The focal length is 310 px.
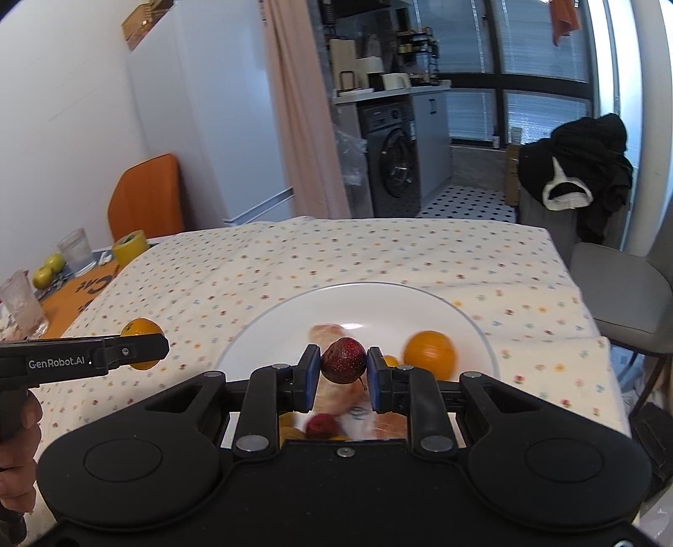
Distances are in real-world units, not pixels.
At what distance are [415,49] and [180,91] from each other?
214.6cm

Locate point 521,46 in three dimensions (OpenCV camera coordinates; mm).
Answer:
(1362, -1814, 1643)

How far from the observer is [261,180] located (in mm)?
1122

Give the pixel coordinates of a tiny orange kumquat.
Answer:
(390, 359)

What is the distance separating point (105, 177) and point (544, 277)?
1.544 meters

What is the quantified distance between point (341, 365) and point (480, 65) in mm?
2794

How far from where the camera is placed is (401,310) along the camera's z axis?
268mm

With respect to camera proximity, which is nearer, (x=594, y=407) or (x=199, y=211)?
(x=594, y=407)

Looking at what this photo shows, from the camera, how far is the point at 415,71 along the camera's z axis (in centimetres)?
223.9

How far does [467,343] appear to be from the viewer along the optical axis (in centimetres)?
21.9

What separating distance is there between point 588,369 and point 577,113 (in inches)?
101.34

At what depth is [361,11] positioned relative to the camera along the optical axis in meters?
1.678

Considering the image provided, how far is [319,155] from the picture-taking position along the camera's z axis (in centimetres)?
122.3

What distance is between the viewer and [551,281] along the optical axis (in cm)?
30.0

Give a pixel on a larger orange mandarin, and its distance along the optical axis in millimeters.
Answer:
(430,354), 204 millimeters

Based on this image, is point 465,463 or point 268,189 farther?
point 268,189

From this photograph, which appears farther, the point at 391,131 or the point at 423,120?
the point at 423,120

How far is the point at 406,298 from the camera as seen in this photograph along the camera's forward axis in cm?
26.9

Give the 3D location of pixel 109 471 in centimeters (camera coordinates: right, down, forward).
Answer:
(-4.4, 3.6, 3.8)

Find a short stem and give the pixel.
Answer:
(363, 384)
